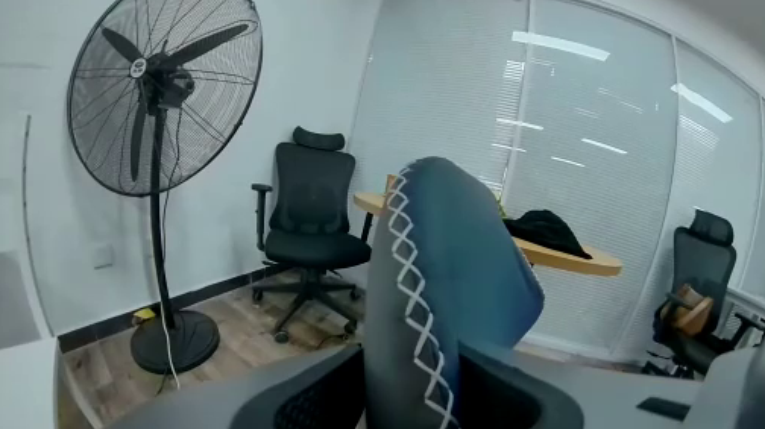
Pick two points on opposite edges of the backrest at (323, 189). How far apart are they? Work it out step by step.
Physical span ≈ 42.6 cm
Edge pixels: (278, 186), (348, 192)
Apparent span = √((348 - 278)² + (192 - 186)²) = 70 px
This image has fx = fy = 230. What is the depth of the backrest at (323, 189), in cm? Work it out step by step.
Depth = focal length · physical span / apparent span = 230 · 42.6 / 70 = 140.0 cm
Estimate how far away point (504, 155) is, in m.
1.219
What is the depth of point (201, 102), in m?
0.491
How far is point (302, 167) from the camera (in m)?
1.305
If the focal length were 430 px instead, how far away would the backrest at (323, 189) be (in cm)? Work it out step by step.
Depth = focal length · physical span / apparent span = 430 · 42.6 / 70 = 261.7 cm
